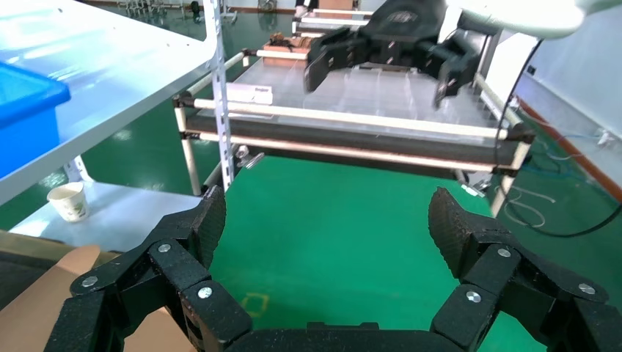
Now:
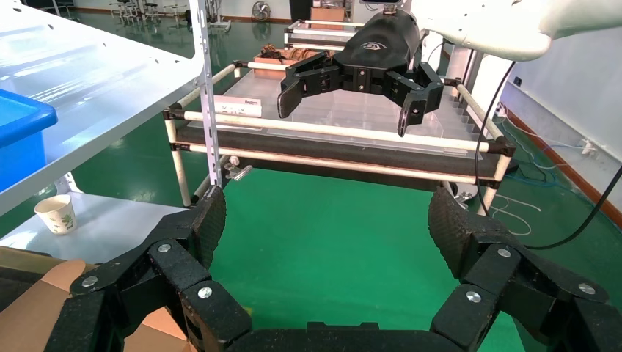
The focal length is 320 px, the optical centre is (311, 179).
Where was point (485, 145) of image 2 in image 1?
[503, 132]
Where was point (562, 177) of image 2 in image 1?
[577, 168]
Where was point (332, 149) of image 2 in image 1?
[344, 137]
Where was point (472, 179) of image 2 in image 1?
[489, 167]
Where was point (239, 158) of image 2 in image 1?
[249, 147]
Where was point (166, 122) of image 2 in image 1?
[176, 110]
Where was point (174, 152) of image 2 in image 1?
[184, 141]
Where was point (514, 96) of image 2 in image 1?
[527, 85]
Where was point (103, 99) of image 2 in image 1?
[113, 81]
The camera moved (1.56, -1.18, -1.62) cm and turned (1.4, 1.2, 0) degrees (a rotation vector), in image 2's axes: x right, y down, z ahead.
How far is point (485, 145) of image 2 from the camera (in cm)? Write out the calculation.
Match in image 1: (503, 132)
Lens distortion: small
Corrected for the turn = (503, 132) rotated by (-1.4, -1.2, 0) degrees = (493, 140)
Disparity in x = 493 - 485 = 8 px, too small to triangulate
Estimated depth: about 92.3 cm
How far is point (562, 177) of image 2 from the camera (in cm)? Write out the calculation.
Match in image 1: (577, 168)
Lens distortion: small
Corrected for the turn = (577, 168) rotated by (-1.4, -1.2, 0) degrees = (566, 176)
Disparity in x = 566 - 562 = 4 px, too small to triangulate
Estimated depth: about 234.6 cm
